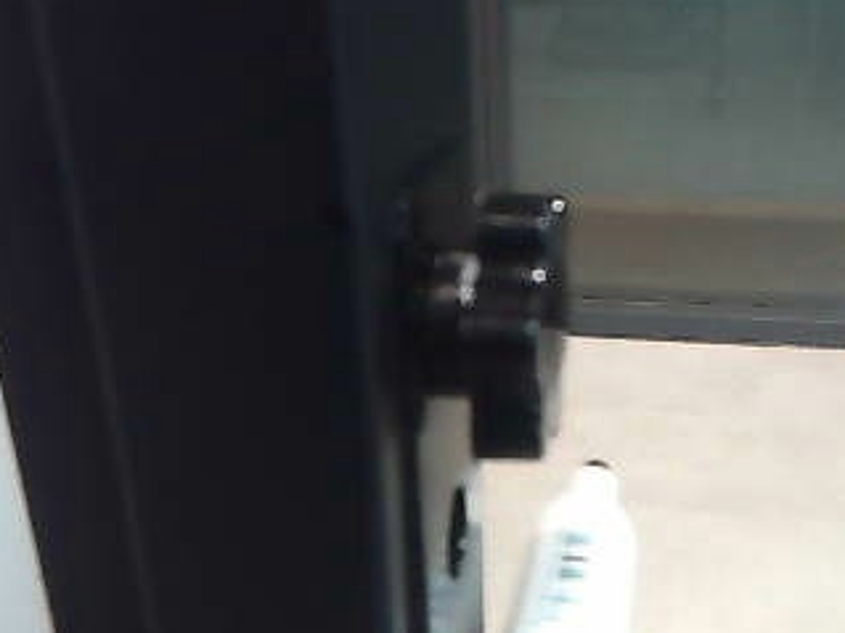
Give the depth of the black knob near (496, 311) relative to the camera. 9.4cm
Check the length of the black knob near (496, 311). 2.2cm
